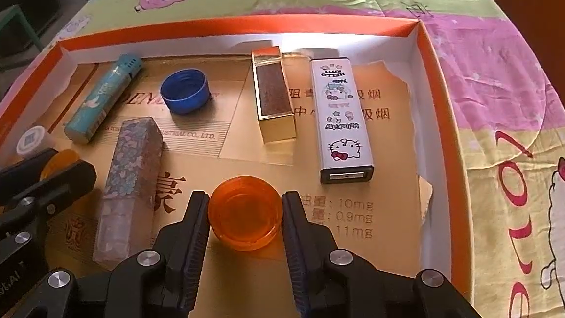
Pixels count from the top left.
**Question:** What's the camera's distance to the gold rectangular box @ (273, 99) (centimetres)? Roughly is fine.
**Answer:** 15

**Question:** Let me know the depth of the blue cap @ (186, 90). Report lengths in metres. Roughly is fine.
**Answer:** 0.19

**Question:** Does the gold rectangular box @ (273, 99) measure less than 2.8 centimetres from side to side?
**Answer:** yes

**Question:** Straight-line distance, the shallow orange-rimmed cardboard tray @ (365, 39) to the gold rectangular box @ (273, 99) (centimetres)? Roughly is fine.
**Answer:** 8

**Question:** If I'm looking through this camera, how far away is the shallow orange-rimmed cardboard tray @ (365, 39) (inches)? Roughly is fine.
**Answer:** 7

